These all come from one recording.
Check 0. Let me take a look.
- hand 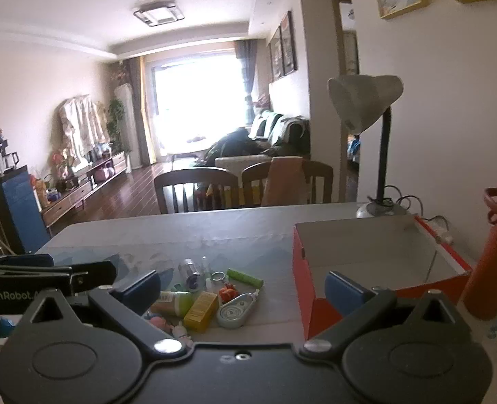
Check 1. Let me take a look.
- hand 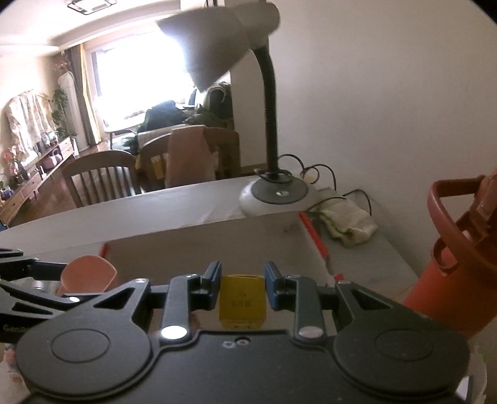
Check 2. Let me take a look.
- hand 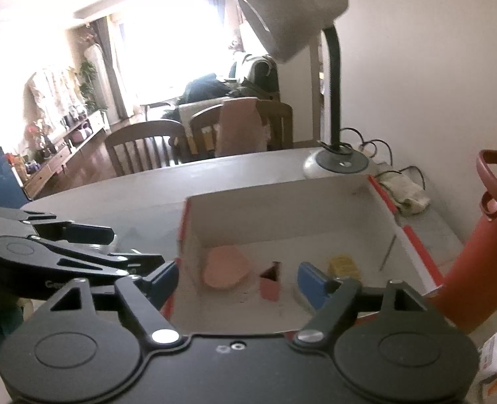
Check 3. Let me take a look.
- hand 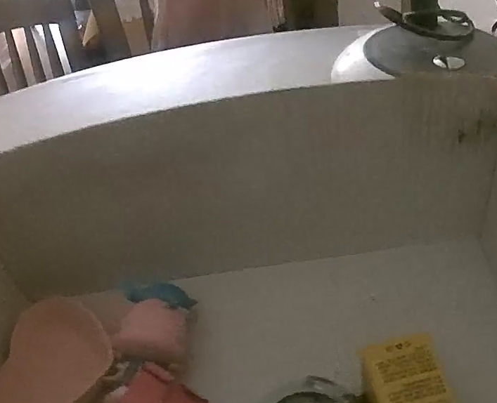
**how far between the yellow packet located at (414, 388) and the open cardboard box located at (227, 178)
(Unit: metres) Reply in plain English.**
That's roughly 0.13m.

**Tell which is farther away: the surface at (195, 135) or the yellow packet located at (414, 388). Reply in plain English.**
Looks like the surface at (195, 135).

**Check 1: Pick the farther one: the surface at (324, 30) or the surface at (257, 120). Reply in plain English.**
The surface at (257, 120) is the farther one.

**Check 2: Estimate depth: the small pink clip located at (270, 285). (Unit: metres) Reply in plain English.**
Around 0.28m.

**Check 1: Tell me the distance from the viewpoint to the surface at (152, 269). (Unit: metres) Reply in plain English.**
Approximately 0.30m.

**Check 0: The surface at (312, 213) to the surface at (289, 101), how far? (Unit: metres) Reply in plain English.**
Approximately 2.38m.

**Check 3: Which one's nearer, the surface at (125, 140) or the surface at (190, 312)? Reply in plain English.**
That would be the surface at (125, 140).

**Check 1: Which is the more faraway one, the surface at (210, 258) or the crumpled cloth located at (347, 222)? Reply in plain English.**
I think the crumpled cloth located at (347, 222).

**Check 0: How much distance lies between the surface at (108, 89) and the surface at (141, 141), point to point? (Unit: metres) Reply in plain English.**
Looks like 1.27m.

